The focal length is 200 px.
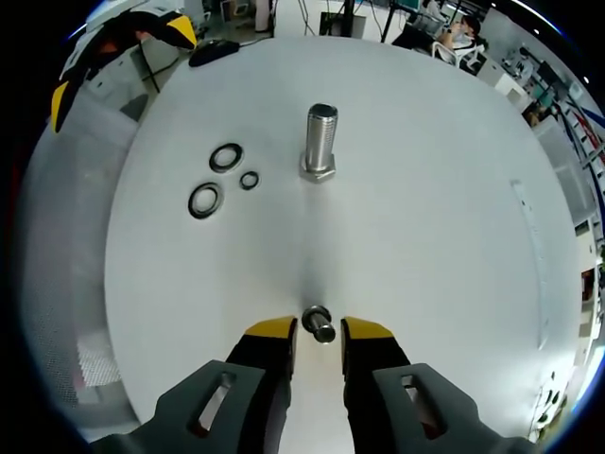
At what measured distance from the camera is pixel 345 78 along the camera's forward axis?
22.7cm

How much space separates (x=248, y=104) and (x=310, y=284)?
0.703ft

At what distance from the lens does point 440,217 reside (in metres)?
0.16

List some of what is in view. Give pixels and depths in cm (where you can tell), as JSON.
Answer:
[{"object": "small bolt", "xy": [319, 324]}, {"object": "large bolt", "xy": [320, 142], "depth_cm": 12.7}]

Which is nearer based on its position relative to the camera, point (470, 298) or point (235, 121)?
point (470, 298)

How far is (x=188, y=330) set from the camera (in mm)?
123

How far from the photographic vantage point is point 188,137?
0.18 metres

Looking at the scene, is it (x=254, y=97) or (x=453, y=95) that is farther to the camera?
(x=453, y=95)

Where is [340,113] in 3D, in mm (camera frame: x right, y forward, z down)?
(33, 198, -134)

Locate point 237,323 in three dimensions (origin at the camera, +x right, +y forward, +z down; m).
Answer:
(-0.054, 0.128, 0.067)

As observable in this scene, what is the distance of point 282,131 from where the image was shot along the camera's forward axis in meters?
0.18

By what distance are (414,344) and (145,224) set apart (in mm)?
266

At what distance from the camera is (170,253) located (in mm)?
141

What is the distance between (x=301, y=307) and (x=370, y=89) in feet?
0.93

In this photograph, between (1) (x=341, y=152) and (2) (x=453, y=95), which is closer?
(1) (x=341, y=152)

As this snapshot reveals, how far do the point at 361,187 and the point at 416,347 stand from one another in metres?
0.14

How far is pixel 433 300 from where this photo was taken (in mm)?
139

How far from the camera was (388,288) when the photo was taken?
0.463 ft
